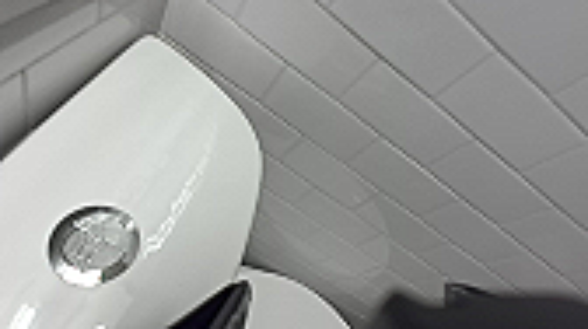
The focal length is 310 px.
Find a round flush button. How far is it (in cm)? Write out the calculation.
Position in the image: (92, 246)
Endpoints: (94, 208), (94, 285)
Apparent span = 285 − 208 = 77 px
Actual span ≈ 6.0 cm
Distance from the camera = focal length × actual span / apparent span = 310 × 6.0 / 77 = 24.2 cm
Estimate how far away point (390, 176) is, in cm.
46.7
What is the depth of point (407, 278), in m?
0.641
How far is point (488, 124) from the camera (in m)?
0.365
